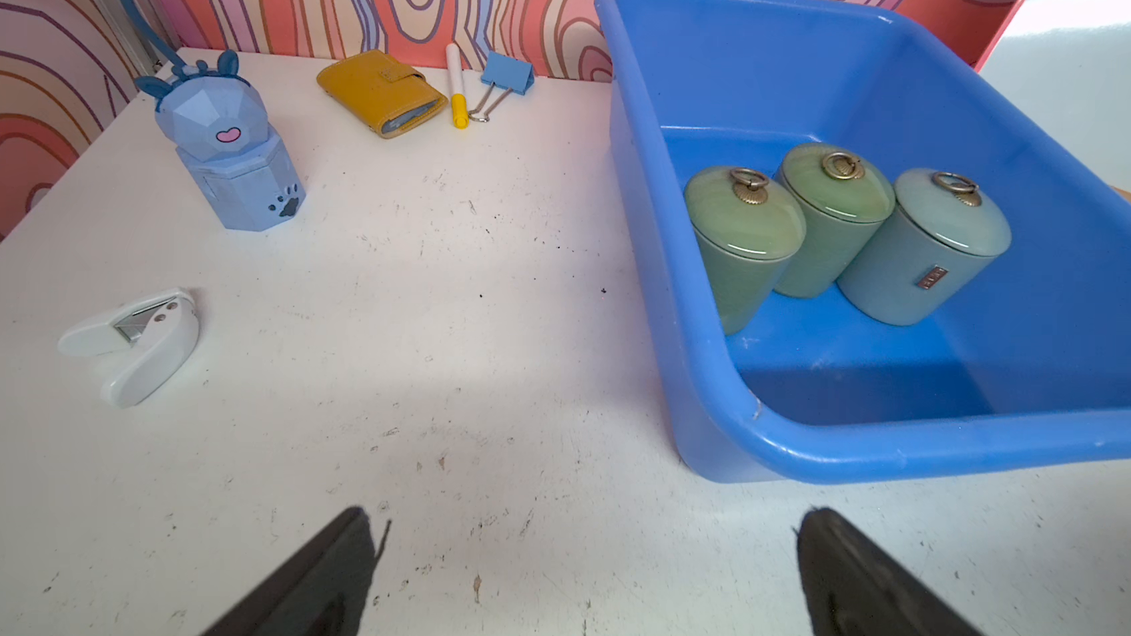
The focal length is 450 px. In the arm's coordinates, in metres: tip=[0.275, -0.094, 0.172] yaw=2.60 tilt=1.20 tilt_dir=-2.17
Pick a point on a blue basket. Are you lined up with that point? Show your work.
Blue basket: at (1065, 363)
Going straight down, the gripper lands at: (539, 628)
Error right in the picture ≈ 0.329 m
Error up in the picture ≈ 0.129 m
Picture right, in the arm's axes = (cos(yaw), sin(yaw)) = (cos(2.60), sin(2.60)) = (-0.857, 0.516)
Picture up, in the arm's axes = (-sin(yaw), cos(yaw)) = (-0.516, -0.857)
Move = error right * picture right + error up * picture up = 0.329 * (-0.857, 0.516) + 0.129 * (-0.516, -0.857) = (-0.349, 0.059) m
Goal = tip + move = (0.275, -0.094) + (-0.349, 0.059) = (-0.074, -0.035) m
Distance to move = sqrt((-0.349)^2 + 0.059^2) = 0.354 m
Lined up (within 0.02 m)? 0.354 >= 0.02, so no
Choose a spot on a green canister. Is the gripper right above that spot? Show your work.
Green canister: at (838, 185)
Going straight down, the gripper lands at: (539, 628)
Error right in the picture ≈ 0.180 m
Error up in the picture ≈ 0.219 m
Picture right, in the arm's axes = (cos(yaw), sin(yaw)) = (cos(2.60), sin(2.60)) = (-0.857, 0.516)
Picture up, in the arm's axes = (-sin(yaw), cos(yaw)) = (-0.516, -0.857)
Move = error right * picture right + error up * picture up = 0.180 * (-0.857, 0.516) + 0.219 * (-0.516, -0.857) = (-0.267, -0.095) m
Goal = tip + move = (0.275, -0.094) + (-0.267, -0.095) = (0.008, -0.189) m
Distance to move = sqrt((-0.267)^2 + (-0.095)^2) = 0.283 m
Lined up (within 0.02 m)? 0.283 >= 0.02, so no
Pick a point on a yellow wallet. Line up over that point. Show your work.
Yellow wallet: at (380, 88)
Going straight down, the gripper lands at: (539, 628)
Error right in the picture ≈ -0.179 m
Error up in the picture ≈ 0.386 m
Picture right, in the arm's axes = (cos(yaw), sin(yaw)) = (cos(2.60), sin(2.60)) = (-0.857, 0.516)
Picture up, in the arm's axes = (-sin(yaw), cos(yaw)) = (-0.516, -0.857)
Move = error right * picture right + error up * picture up = -0.179 * (-0.857, 0.516) + 0.386 * (-0.516, -0.857) = (-0.046, -0.423) m
Goal = tip + move = (0.275, -0.094) + (-0.046, -0.423) = (0.229, -0.517) m
Distance to move = sqrt((-0.046)^2 + (-0.423)^2) = 0.425 m
Lined up before moving (within 0.02 m)? 0.425 >= 0.02, so no
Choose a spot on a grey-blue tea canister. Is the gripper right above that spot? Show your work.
Grey-blue tea canister: at (945, 232)
Going straight down, the gripper lands at: (539, 628)
Error right in the picture ≈ 0.248 m
Error up in the picture ≈ 0.191 m
Picture right, in the arm's axes = (cos(yaw), sin(yaw)) = (cos(2.60), sin(2.60)) = (-0.857, 0.516)
Picture up, in the arm's axes = (-sin(yaw), cos(yaw)) = (-0.516, -0.857)
Move = error right * picture right + error up * picture up = 0.248 * (-0.857, 0.516) + 0.191 * (-0.516, -0.857) = (-0.311, -0.036) m
Goal = tip + move = (0.275, -0.094) + (-0.311, -0.036) = (-0.036, -0.130) m
Distance to move = sqrt((-0.311)^2 + (-0.036)^2) = 0.313 m
Lined up (within 0.02 m)? 0.313 >= 0.02, so no
